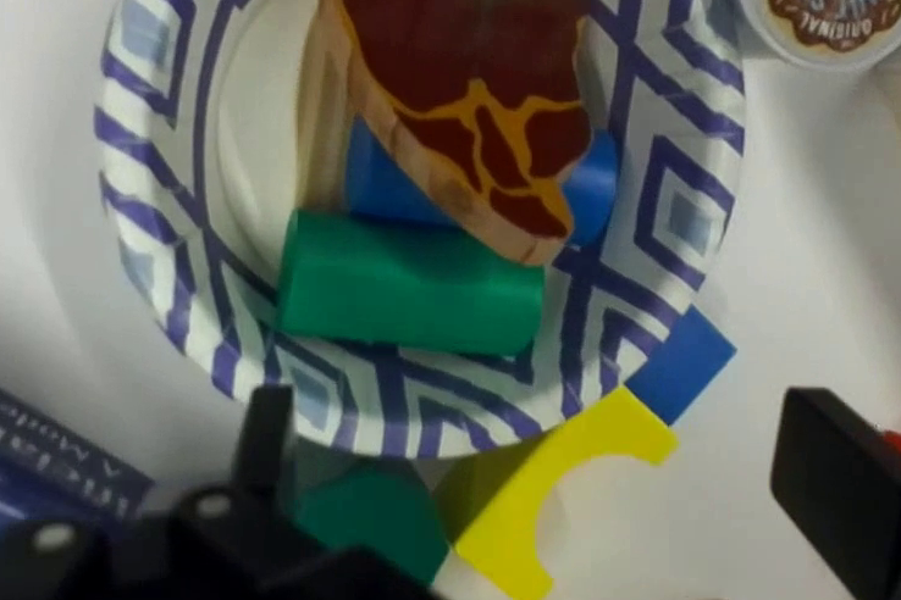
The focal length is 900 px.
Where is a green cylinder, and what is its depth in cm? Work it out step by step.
Position in the image: (412, 284)
Endpoints: (281, 270), (542, 300)
Size in pixels = √((542 - 281)² + (300 - 270)²) = 263 px
Physical size ≈ 6.5 cm
Depth = focal length × physical size / size in pixels = 900 × 6.5 / 263 = 22.2 cm
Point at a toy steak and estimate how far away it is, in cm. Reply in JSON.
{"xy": [454, 35], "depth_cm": 20.8}
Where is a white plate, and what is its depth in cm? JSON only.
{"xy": [149, 121], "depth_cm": 19.8}
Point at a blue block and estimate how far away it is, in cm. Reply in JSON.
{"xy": [385, 184], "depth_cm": 21.4}
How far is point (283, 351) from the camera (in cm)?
22.4
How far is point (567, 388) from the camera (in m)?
0.228
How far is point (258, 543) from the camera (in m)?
0.107
